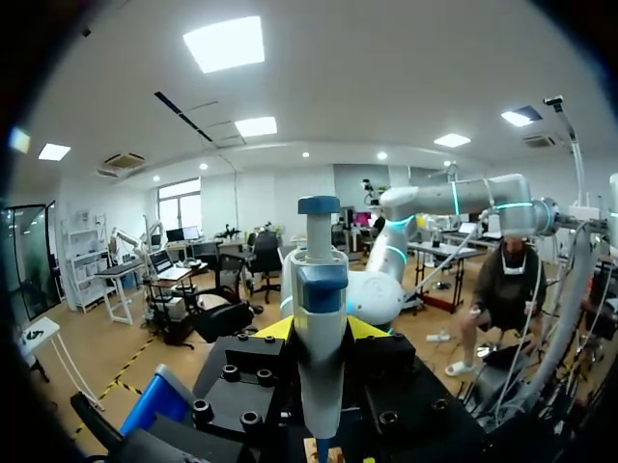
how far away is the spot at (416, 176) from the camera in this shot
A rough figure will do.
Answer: 19 ft
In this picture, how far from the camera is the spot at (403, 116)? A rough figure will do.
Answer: 8 ft
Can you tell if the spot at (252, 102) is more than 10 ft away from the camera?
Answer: no
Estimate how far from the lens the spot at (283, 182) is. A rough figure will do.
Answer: 17 ft
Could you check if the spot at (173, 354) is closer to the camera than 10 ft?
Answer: yes
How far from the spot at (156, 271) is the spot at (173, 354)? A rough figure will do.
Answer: 3 ft
